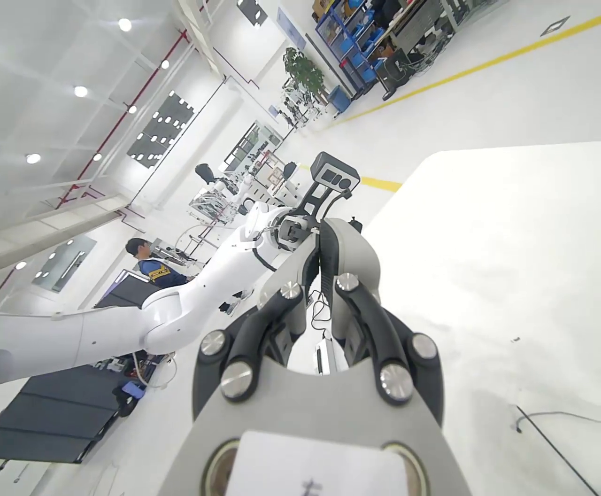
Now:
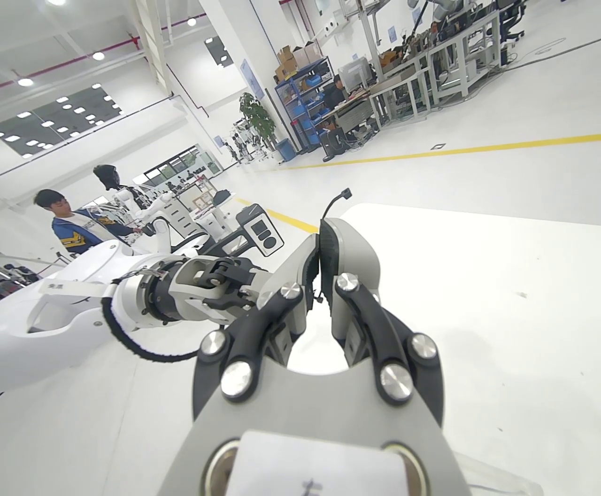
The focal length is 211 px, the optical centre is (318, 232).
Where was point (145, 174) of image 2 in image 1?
[225, 162]
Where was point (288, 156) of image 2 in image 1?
[342, 106]
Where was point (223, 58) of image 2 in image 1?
[257, 15]
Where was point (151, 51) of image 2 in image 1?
[199, 40]
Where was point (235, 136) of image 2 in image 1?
[286, 100]
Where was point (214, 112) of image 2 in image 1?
[262, 82]
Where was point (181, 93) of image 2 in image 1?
[231, 73]
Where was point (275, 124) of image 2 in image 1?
[323, 72]
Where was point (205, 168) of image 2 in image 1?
[268, 142]
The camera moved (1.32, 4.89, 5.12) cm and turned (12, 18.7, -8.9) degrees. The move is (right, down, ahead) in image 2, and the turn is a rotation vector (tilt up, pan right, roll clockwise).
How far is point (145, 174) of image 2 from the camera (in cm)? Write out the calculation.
Same point in image 1: (225, 162)
Lens distortion: small
Without the rotation = (225, 162) rotated by (-12, -18.7, 8.9) degrees = (146, 178)
Shift in y = 178 − 174 = 4 px, too small to triangulate
Depth ≈ 538.2 cm
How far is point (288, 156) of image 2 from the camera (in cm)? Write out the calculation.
Same point in image 1: (342, 106)
Lens distortion: small
Without the rotation = (342, 106) rotated by (-12, -18.7, 8.9) degrees = (288, 159)
Shift in y = 159 − 156 = 3 px, too small to triangulate
Depth ≈ 497.2 cm
